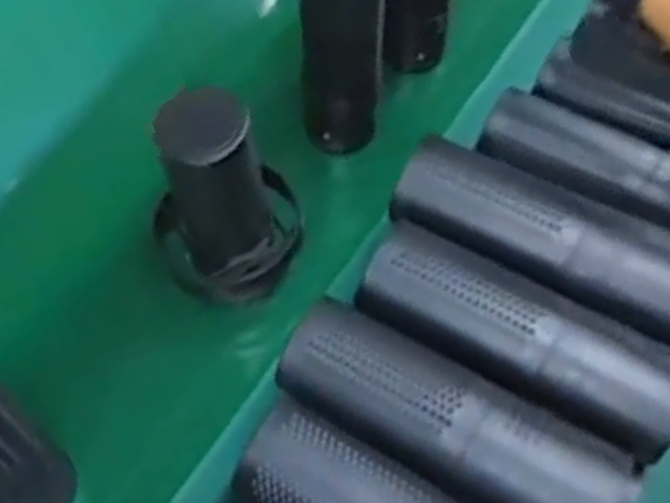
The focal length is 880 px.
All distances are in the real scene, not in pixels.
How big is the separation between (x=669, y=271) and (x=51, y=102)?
68.8 cm

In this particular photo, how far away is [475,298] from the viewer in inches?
17.56

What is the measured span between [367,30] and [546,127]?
0.433ft

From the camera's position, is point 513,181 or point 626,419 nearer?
point 626,419

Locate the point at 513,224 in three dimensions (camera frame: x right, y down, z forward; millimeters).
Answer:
(92, -14, 472)

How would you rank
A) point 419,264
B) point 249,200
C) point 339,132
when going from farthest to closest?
point 339,132
point 249,200
point 419,264

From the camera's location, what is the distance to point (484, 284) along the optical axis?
1.479ft

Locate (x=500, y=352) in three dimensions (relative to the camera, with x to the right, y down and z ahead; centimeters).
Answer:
(7.9, 5.0, 43.9)

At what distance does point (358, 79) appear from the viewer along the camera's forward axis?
622 mm

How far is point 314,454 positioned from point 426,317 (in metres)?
0.092

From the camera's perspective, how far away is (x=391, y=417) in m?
0.412

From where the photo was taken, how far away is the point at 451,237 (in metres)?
0.472

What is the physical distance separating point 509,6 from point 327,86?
221 millimetres

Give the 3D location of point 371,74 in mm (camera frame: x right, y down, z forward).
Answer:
(24, -124, 626)

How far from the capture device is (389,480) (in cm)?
39.9

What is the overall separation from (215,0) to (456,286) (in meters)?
0.702

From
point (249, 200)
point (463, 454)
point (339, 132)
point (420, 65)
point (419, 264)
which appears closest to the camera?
point (463, 454)

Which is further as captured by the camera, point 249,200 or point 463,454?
point 249,200

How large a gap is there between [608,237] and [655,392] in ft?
0.273

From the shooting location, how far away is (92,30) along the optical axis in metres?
0.958

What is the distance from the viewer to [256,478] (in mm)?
404

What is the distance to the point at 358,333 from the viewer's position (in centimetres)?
44.1

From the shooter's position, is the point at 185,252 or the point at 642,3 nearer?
the point at 642,3
